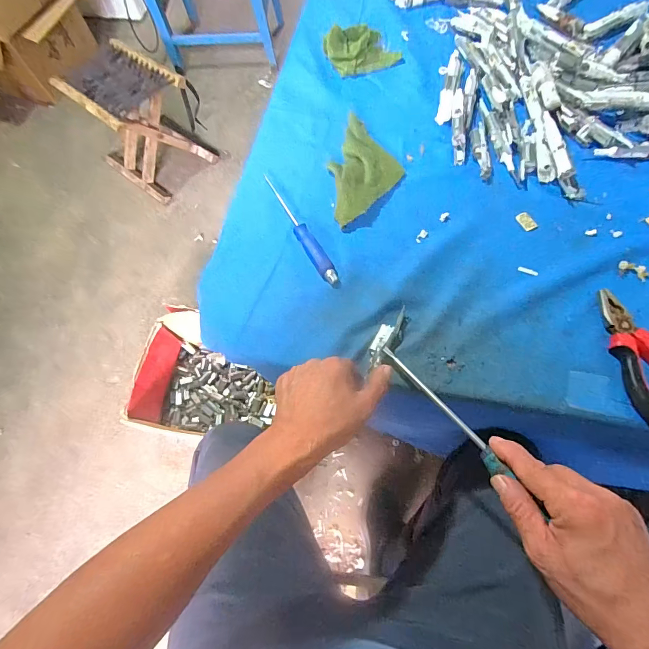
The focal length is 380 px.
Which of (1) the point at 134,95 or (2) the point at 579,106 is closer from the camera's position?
(2) the point at 579,106

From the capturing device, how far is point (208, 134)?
1528 millimetres

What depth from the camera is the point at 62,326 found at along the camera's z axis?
3.904 ft

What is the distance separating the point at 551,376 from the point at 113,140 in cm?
167.8

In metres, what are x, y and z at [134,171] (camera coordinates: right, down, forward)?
(-0.679, -0.549, 1.399)

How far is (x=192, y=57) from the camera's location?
1640 mm

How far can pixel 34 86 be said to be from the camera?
155.4cm

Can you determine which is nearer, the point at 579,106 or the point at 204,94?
the point at 579,106

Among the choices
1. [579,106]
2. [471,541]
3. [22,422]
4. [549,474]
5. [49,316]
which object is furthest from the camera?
[49,316]

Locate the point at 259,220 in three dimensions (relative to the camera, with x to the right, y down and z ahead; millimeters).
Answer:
(-83, -134, 497)

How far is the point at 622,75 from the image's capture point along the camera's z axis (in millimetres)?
533

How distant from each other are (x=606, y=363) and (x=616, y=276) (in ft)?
0.366

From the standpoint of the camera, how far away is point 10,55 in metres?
1.439

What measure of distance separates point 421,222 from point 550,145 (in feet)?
0.654

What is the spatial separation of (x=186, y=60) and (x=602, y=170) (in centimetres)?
175.0

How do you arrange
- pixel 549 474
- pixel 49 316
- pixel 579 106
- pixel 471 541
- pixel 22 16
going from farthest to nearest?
1. pixel 22 16
2. pixel 49 316
3. pixel 579 106
4. pixel 471 541
5. pixel 549 474

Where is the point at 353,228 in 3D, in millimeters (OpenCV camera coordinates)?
(38, -121, 480)

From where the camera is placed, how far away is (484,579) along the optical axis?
41.7 cm

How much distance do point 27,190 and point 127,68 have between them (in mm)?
558

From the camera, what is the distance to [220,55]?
1.618m

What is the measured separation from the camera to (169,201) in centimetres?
136.5

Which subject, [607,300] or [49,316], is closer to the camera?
[607,300]

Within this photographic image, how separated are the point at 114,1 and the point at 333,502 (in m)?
2.326
